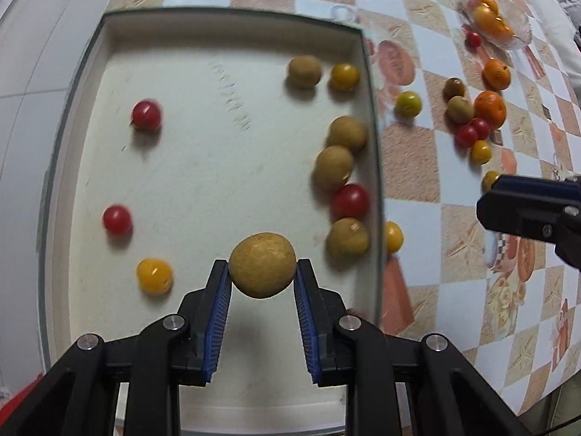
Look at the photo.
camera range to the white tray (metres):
0.19
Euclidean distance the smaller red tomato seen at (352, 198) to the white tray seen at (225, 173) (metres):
0.08
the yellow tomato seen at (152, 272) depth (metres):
0.15
